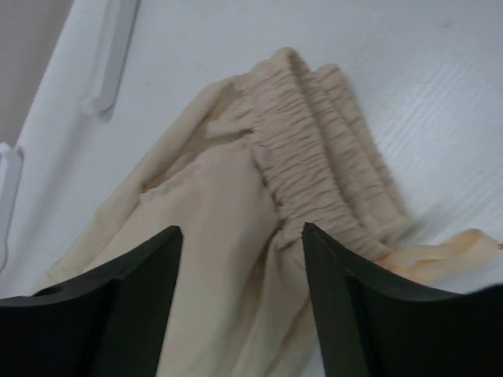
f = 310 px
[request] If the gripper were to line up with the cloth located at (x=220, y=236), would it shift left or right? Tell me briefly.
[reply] Left, that's it.
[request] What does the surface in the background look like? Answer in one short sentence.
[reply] It is a plain, pale, whitish surface.
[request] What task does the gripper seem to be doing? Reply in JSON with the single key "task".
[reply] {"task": "handling a crumpled piece of fabric"}
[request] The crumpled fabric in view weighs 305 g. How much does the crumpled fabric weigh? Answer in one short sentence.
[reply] The crumpled fabric weighs 305 g.
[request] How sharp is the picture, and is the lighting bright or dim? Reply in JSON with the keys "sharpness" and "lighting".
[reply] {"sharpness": "soft and slightly blurry", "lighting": "dim"}
